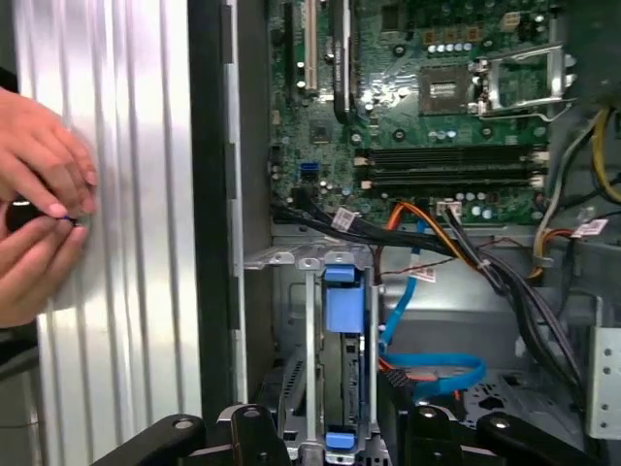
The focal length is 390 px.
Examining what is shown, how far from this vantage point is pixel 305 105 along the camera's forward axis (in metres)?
0.356

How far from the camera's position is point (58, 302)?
443 mm

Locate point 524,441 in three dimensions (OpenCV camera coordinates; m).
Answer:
(0.056, 0.052, 0.098)

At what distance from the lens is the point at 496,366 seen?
36.7 cm

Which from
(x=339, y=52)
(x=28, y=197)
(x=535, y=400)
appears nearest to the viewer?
(x=339, y=52)

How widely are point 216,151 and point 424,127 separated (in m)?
0.209

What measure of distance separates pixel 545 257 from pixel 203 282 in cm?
26.9

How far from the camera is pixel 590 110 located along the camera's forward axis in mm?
318

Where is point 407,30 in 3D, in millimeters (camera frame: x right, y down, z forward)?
(88, -183, 339)

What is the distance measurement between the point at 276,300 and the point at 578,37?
0.339m

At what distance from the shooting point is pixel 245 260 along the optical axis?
24.3cm

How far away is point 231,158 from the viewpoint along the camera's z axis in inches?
8.63

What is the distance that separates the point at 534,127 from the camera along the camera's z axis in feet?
1.077

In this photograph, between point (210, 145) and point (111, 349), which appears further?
point (111, 349)

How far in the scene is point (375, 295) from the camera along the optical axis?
233mm

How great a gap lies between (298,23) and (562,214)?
291mm

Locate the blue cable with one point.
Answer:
(396, 320)

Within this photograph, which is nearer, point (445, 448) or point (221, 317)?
point (445, 448)
